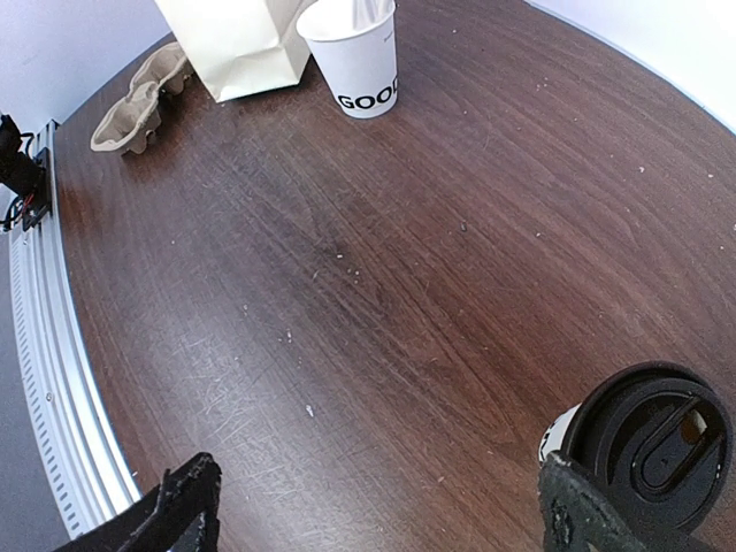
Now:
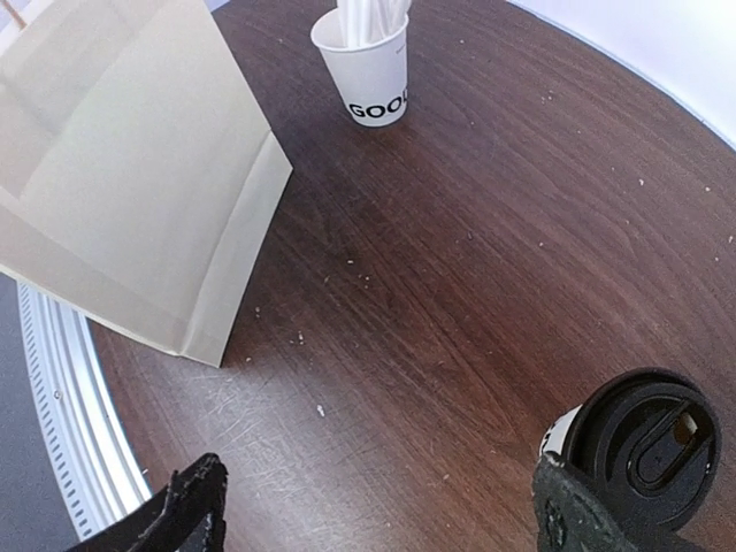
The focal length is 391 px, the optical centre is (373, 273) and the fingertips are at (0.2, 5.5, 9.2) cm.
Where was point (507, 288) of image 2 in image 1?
[503, 280]
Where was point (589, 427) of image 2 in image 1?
[589, 426]
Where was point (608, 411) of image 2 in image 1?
[611, 408]
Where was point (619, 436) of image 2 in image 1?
[622, 436]
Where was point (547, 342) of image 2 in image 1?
[546, 336]
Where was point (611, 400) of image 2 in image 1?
[613, 397]
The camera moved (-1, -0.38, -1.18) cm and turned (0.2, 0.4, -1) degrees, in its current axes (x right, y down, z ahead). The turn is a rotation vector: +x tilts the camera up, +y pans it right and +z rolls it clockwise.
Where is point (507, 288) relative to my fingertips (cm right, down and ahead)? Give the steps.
Match in image 1: (503, 280)
Lens distortion: small
Corrected for the turn = (503, 280) rotated by (-0.2, -0.4, 1) degrees = (500, 284)
Parallax in x = 500 − 507 = -7 px, too small to triangulate
Depth ≈ 29.8 cm
Right of the camera ≈ 10.6 cm
Down from the camera ≈ 1.2 cm
From the fingertips = (right, down, depth) − fingertips = (10.6, 1.2, 29.8) − (0.2, 5.5, 9.2) = (10.4, -4.3, 20.6) cm
Between the fingers? no
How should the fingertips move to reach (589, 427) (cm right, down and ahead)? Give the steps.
Match in image 1: (589, 426)
Lens distortion: too large to triangulate
Depth ≈ 15.0 cm
Right of the camera ≈ 9.8 cm
Down from the camera ≈ 7.0 cm
From the fingertips = (right, down, depth) − fingertips = (9.8, 7.0, 15.0) − (0.2, 5.5, 9.2) = (9.6, 1.5, 5.8) cm
Between the fingers? no
